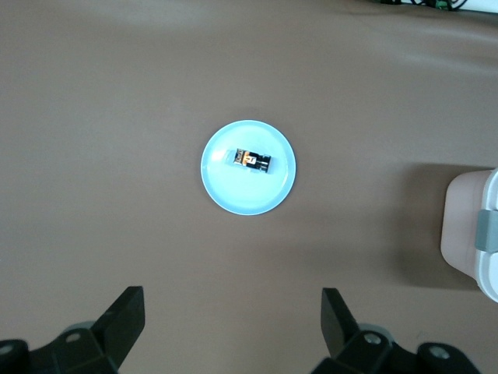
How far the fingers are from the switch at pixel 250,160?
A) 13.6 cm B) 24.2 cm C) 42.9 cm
C

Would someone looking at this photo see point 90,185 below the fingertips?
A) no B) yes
A

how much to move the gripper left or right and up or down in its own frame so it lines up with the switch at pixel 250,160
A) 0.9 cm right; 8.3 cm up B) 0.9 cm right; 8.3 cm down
A

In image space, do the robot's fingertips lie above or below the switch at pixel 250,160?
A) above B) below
B

